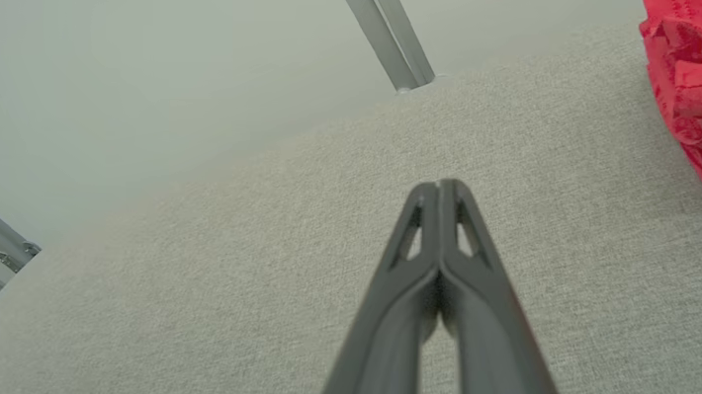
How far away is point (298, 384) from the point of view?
0.28 metres

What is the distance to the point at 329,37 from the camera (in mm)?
779

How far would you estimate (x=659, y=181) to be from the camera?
0.24 m

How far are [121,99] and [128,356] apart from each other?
2.215 ft

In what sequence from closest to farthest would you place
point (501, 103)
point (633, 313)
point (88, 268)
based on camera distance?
point (633, 313) → point (501, 103) → point (88, 268)

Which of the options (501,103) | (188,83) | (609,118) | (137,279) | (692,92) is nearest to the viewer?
(692,92)

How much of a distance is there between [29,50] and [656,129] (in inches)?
39.22

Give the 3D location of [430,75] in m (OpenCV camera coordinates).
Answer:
(0.132, -0.201, 0.781)

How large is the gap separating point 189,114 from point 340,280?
705 millimetres

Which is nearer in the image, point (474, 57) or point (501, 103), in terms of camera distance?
point (501, 103)

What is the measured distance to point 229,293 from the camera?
0.37m

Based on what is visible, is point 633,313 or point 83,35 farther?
point 83,35

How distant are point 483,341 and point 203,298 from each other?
13.55 inches

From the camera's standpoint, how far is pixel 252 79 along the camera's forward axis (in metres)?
0.86

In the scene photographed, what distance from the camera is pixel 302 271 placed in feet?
1.13

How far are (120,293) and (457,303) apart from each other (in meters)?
0.45

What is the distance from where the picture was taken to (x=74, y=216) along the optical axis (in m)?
1.17

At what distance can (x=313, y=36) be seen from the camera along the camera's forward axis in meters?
0.78

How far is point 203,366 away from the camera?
1.083 ft

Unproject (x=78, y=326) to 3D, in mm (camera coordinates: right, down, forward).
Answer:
(-229, 109, 459)

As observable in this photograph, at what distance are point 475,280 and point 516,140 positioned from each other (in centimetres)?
27.4

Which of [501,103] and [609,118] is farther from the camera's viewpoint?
[501,103]

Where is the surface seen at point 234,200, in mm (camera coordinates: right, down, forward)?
(-107, 2, 485)
